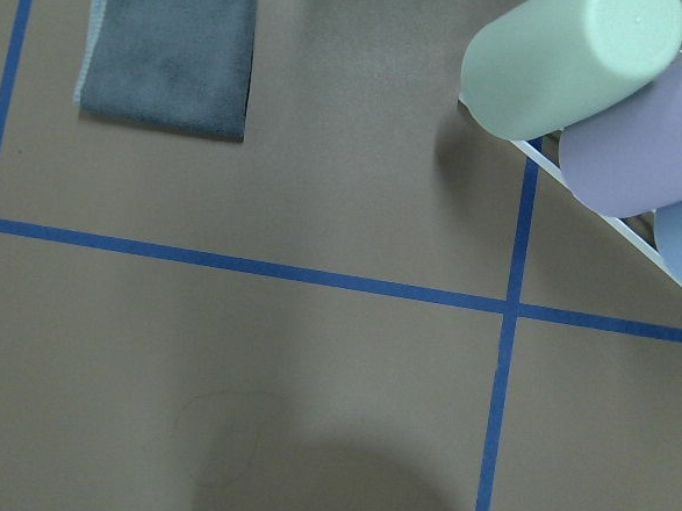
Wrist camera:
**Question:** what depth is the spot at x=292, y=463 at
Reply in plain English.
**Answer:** Its depth is about 0.383 metres.

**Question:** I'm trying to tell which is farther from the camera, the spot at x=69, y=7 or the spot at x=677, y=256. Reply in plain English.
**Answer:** The spot at x=69, y=7 sits farther back.

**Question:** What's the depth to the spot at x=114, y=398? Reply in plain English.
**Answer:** It's 0.386 metres away.

